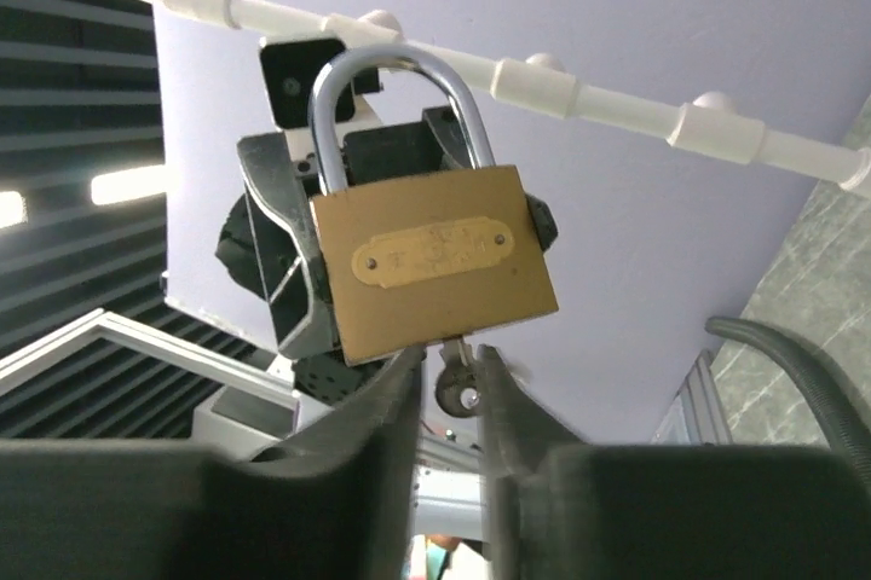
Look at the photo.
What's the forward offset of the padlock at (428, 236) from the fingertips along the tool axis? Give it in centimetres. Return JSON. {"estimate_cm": 2.8}
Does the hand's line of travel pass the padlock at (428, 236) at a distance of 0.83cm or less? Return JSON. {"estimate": false}
